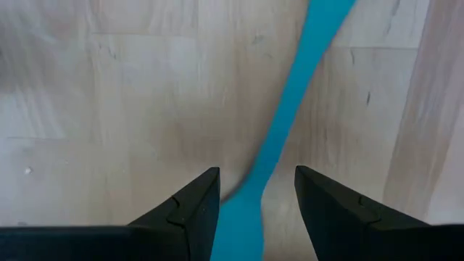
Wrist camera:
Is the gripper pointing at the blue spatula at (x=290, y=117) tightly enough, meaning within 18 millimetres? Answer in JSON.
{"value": false}
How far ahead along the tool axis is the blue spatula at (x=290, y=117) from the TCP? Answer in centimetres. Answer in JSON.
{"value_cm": 0.7}
